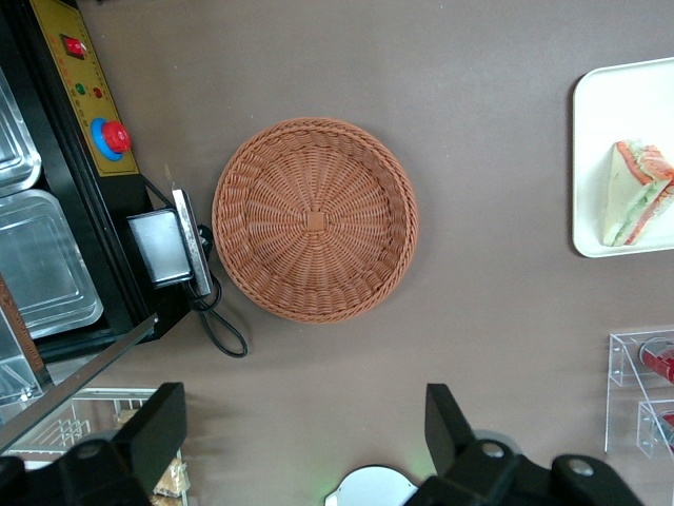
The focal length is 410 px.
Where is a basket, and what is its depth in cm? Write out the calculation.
Location: (313, 219)
Edge pixels: (213, 220), (417, 220)
Size in the image = 417 - 213 = 204 px
Physical size ≈ 28.8 cm
Depth = focal length · physical size / size in the image = 410 · 28.8 / 204 = 57.9 cm
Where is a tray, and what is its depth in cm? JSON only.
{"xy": [591, 159], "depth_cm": 58.0}
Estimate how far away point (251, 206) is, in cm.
61.5
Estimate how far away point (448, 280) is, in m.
0.640
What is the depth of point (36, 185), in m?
0.539
